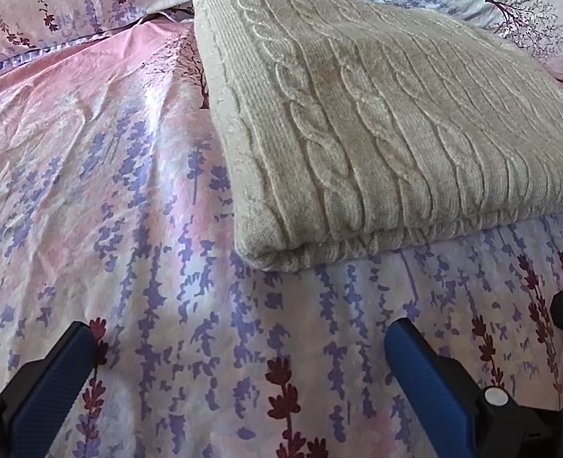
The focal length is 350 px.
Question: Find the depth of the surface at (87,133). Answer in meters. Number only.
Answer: 0.167

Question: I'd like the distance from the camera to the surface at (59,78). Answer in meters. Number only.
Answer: 0.207

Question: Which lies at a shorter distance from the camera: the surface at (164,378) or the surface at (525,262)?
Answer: surface at (164,378)

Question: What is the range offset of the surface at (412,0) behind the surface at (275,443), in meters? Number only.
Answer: 0.183

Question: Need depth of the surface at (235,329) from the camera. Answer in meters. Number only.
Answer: 0.107

